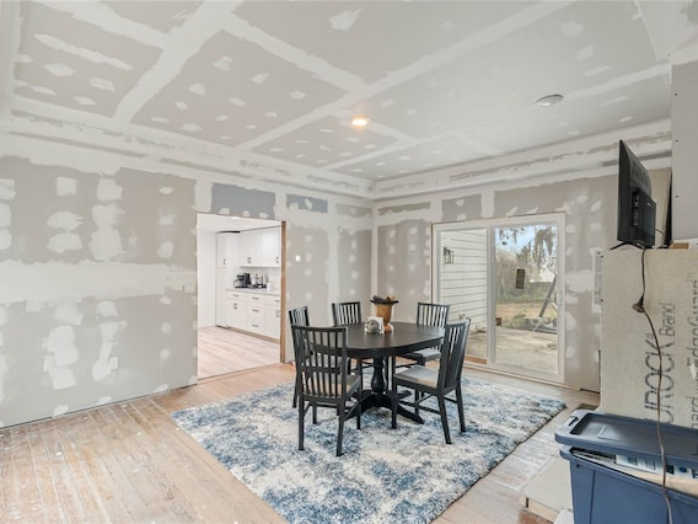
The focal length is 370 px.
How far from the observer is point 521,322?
4949 millimetres

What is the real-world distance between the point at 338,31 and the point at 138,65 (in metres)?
1.34

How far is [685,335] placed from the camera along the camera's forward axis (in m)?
1.39

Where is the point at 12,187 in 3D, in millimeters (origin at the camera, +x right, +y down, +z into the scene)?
(-2933, -649, 3109)

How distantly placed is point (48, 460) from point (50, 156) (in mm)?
2570

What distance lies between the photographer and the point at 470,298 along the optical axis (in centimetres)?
561

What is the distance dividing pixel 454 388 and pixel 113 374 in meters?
3.30

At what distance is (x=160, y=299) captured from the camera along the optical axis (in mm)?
4018

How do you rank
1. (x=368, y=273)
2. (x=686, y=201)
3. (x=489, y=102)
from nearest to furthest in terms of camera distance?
(x=686, y=201)
(x=489, y=102)
(x=368, y=273)

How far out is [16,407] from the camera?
3.12 meters

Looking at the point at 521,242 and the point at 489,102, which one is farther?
the point at 521,242

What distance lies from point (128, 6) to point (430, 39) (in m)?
1.60

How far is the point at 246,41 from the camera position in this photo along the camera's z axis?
6.94 ft

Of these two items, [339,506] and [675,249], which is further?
[339,506]

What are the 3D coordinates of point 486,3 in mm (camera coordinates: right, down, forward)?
(664, -1261, 1848)

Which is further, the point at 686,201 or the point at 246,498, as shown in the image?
the point at 246,498

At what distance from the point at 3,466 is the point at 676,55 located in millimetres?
4712

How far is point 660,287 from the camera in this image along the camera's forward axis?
1437 millimetres

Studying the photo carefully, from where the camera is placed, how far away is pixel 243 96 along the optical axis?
9.26ft

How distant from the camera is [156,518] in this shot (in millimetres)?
2058

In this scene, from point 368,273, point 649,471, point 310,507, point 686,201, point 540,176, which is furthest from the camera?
point 368,273

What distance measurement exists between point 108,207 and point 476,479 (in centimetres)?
399

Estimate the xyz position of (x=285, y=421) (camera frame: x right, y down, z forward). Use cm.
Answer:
(-57, 142, 330)
